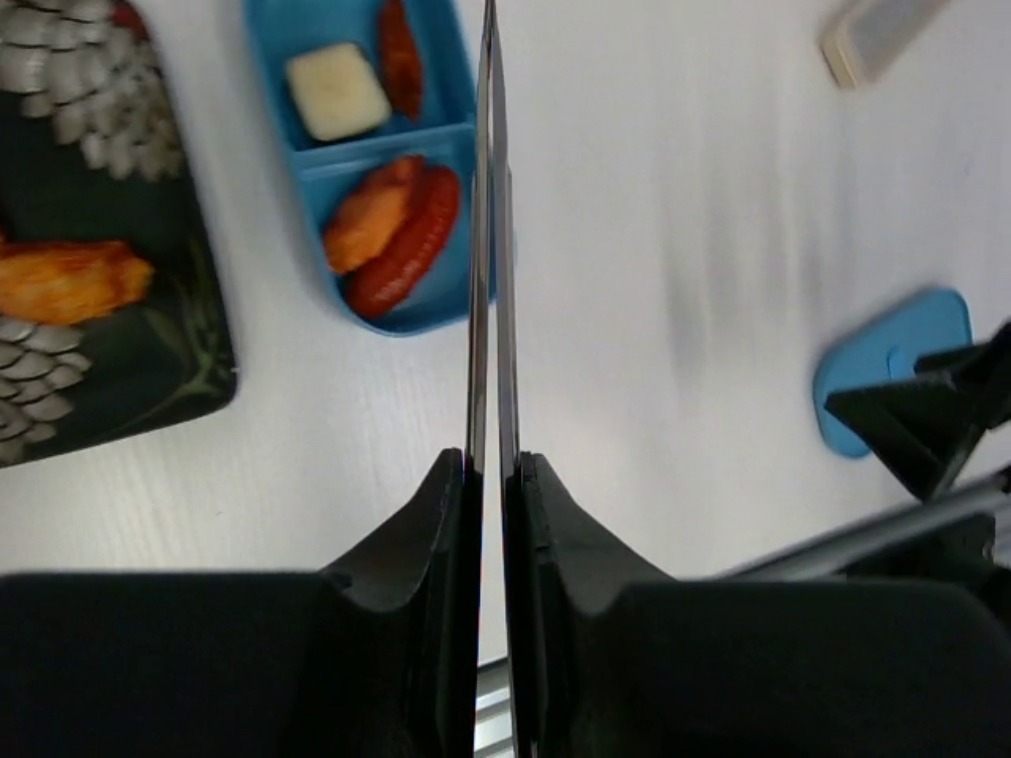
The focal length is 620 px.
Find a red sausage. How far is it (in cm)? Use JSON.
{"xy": [384, 283], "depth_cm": 32.0}
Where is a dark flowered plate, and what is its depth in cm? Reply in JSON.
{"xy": [92, 158], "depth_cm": 27.9}
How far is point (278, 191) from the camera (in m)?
0.32
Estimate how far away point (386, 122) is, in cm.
32.4
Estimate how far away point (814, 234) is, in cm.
47.2
